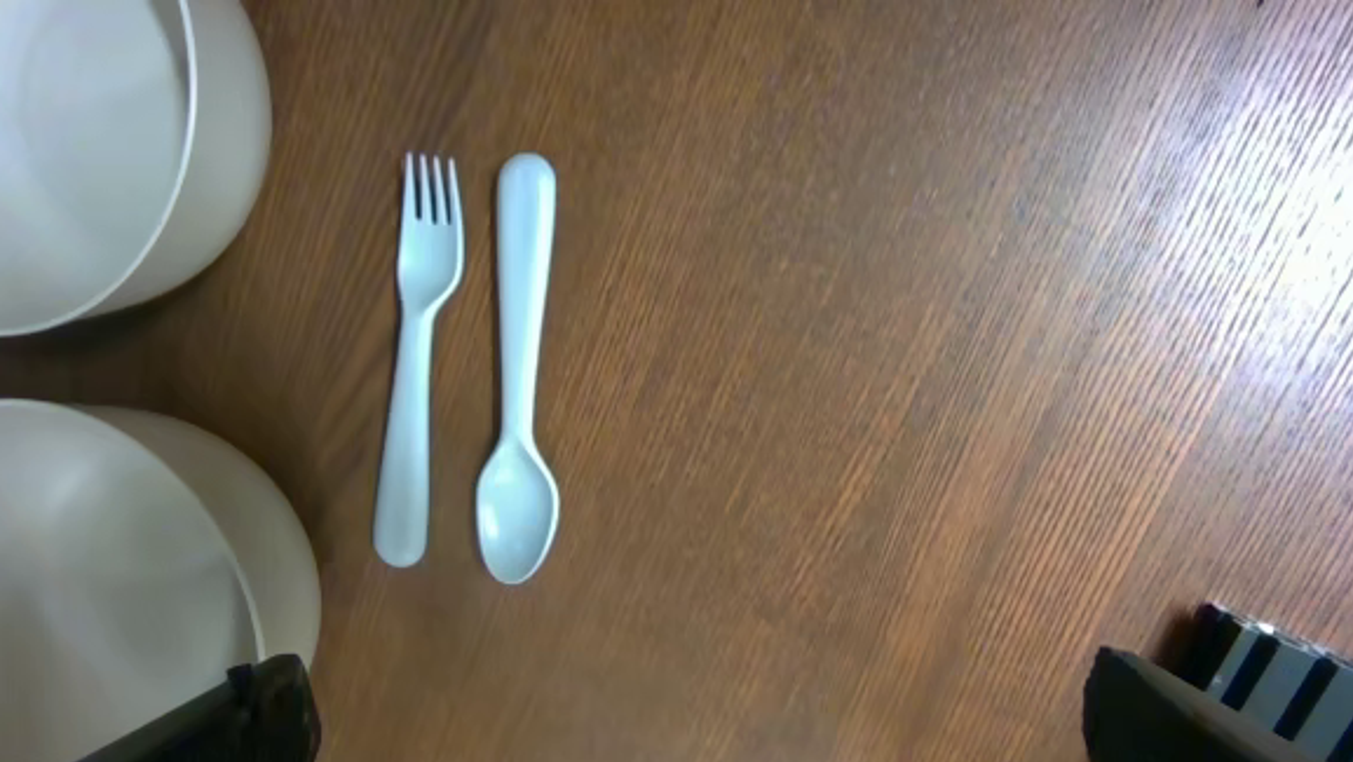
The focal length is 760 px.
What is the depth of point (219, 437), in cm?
31.7
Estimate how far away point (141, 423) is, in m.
0.270
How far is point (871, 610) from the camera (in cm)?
29.3
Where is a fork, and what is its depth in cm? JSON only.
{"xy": [430, 266], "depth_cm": 28.9}
